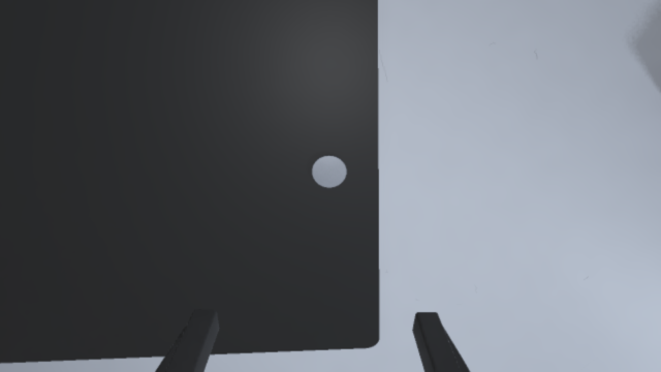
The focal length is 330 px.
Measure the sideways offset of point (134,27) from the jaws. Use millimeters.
101 mm to the left.
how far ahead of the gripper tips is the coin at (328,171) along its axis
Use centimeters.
12.7 cm.
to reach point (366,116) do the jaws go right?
Yes.
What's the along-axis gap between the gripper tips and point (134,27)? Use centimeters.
13.1 cm.
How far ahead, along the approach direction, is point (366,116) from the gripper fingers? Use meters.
0.128 m.
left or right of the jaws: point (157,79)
Left.
